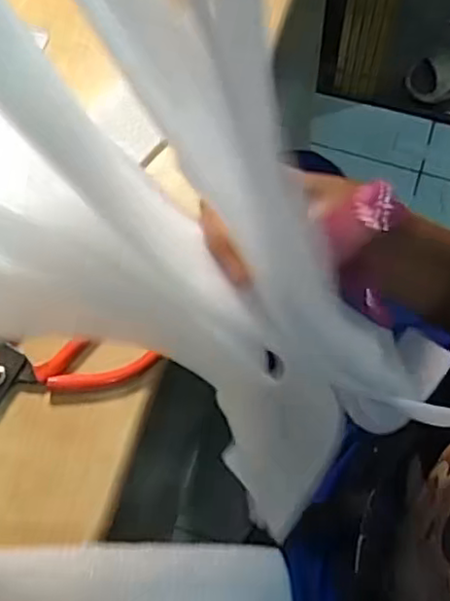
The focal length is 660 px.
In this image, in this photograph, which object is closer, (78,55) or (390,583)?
(390,583)

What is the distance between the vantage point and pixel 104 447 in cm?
41.2

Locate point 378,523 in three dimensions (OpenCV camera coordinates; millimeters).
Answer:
(105, 153, 450)

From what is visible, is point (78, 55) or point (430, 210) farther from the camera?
point (430, 210)

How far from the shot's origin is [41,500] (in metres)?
0.40

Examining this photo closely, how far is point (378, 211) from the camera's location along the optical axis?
0.23 metres

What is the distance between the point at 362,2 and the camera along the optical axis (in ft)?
4.17

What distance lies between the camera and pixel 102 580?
1.079 feet

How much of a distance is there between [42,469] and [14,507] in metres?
0.03

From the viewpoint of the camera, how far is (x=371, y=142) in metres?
1.40

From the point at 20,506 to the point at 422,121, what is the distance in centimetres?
126.0

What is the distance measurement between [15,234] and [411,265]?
0.833 ft

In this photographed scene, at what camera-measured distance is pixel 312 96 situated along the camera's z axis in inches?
55.49

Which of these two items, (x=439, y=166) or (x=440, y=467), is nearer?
(x=440, y=467)

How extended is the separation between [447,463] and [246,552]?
0.13 metres

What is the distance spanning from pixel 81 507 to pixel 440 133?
123.9cm

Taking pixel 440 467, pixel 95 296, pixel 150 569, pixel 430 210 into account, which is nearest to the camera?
pixel 95 296

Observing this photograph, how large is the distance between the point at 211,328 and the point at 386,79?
1321mm

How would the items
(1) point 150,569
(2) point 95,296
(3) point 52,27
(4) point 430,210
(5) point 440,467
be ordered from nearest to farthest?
(2) point 95,296
(1) point 150,569
(5) point 440,467
(3) point 52,27
(4) point 430,210

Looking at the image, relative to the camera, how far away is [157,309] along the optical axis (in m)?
0.23

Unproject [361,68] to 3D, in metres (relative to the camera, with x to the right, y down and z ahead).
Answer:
(0.288, -0.490, 1.383)

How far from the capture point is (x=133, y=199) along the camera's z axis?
0.734ft

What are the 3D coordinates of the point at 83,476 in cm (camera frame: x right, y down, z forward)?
(-8.6, 10.7, 40.6)
